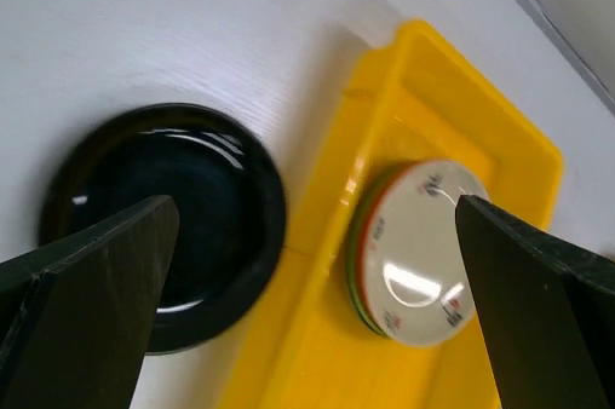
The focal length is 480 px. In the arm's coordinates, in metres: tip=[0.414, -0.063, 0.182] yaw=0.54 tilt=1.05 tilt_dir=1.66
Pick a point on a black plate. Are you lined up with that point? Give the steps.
Black plate: at (188, 153)
Going straight down, the gripper lands at: (155, 182)
Offset right in the image ≈ 0.020 m
Offset up in the image ≈ 0.017 m
Image right, in the arm's axes = (cos(yaw), sin(yaw)) = (cos(0.54), sin(0.54)) = (0.858, 0.514)
Image up, in the arm's axes = (-sin(yaw), cos(yaw)) = (-0.514, 0.858)
Move = offset right · image right + offset up · image up = 0.020 · (0.858, 0.514) + 0.017 · (-0.514, 0.858) = (0.008, 0.025) m
Goal = tip + move = (0.414, -0.063) + (0.008, 0.025) = (0.422, -0.038) m
Distance to move = √(0.008² + 0.025²) = 0.026 m
Lined up (within 0.02 m)? 0.026 ≥ 0.02, so no
